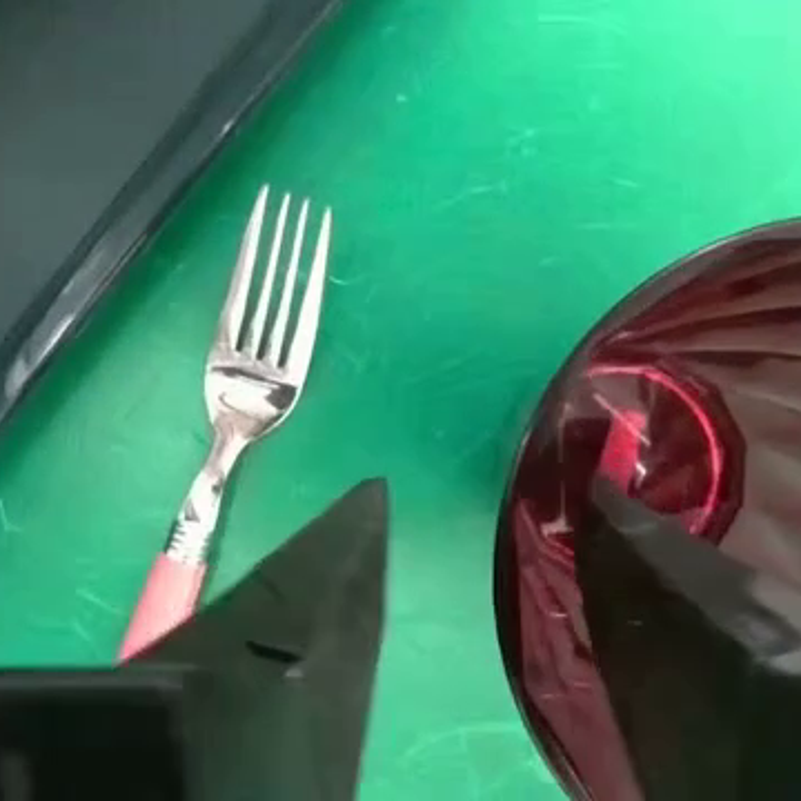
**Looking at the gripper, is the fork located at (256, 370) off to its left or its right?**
Looks like left.

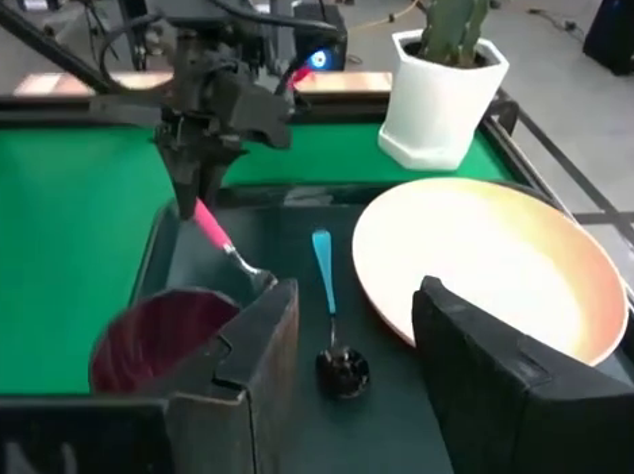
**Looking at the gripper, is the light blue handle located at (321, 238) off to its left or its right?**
Looks like left.

